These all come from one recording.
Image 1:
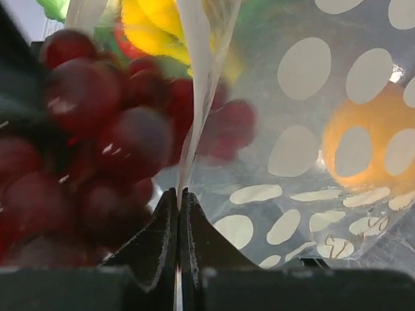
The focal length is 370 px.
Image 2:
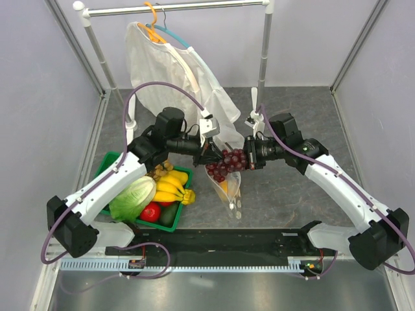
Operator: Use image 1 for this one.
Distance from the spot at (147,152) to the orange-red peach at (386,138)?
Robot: 20.3cm
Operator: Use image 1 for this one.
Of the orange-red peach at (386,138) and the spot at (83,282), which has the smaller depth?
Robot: the spot at (83,282)
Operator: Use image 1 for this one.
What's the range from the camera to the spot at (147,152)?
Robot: 11.7cm
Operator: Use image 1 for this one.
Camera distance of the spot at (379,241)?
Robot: 32.4cm
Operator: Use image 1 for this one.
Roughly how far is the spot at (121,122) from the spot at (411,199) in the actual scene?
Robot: 25.6cm
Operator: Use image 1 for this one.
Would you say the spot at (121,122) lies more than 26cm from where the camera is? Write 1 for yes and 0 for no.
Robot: 0
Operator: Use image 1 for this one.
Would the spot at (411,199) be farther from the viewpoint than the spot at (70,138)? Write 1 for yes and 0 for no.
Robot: 1
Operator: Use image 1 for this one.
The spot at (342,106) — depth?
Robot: 25.0cm
